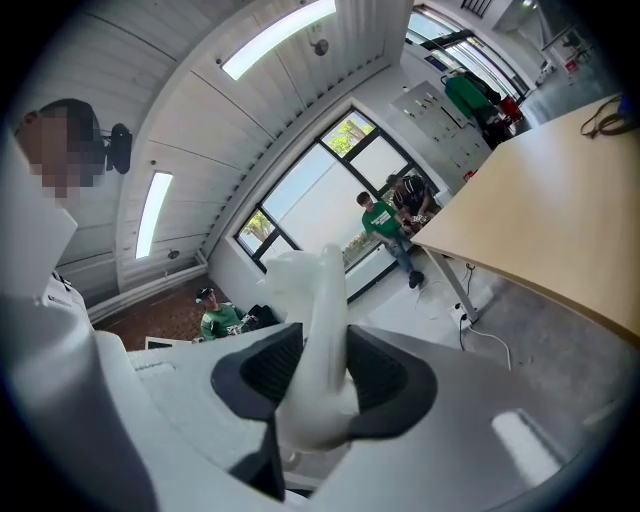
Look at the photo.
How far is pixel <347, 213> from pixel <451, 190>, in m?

roughly 1.71 meters

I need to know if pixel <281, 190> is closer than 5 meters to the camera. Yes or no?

yes

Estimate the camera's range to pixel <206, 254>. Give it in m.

roughly 2.80 meters

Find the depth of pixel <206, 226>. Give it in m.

roughly 2.44 meters

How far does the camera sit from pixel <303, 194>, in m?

roughly 2.63 meters

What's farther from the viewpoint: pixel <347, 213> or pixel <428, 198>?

pixel <347, 213>

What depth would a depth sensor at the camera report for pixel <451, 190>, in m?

roughly 1.80 meters

